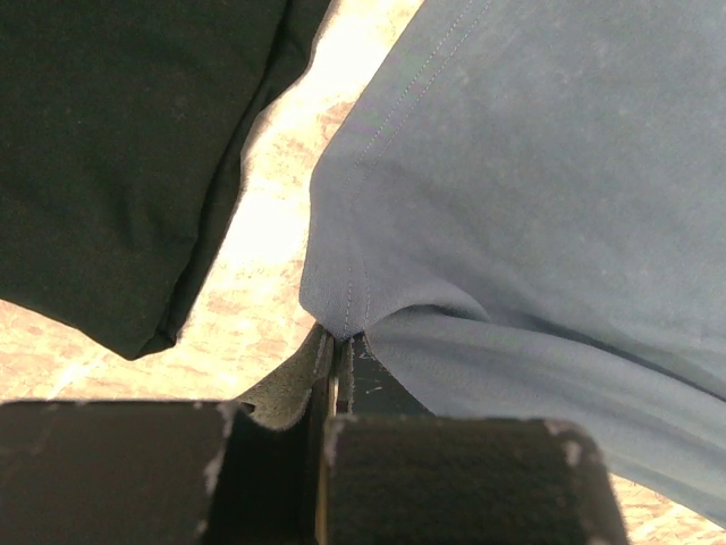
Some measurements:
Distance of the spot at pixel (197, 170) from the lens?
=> around 17 centimetres
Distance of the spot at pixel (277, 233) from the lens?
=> around 21 centimetres
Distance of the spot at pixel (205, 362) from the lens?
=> around 23 centimetres
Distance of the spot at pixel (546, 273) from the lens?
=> around 20 centimetres
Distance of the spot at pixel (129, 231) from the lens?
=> around 18 centimetres
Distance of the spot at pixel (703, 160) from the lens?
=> around 18 centimetres
